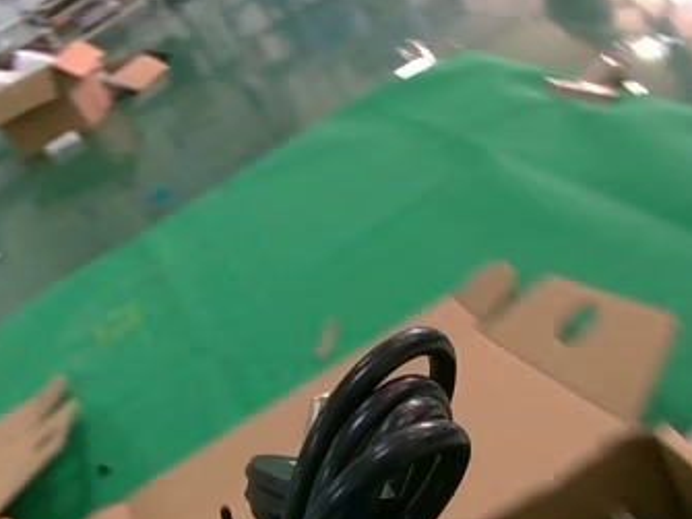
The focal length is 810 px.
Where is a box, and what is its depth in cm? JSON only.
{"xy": [63, 98], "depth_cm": 420.2}
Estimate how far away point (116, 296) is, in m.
0.76
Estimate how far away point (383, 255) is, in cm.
59.5
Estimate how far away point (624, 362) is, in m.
0.33
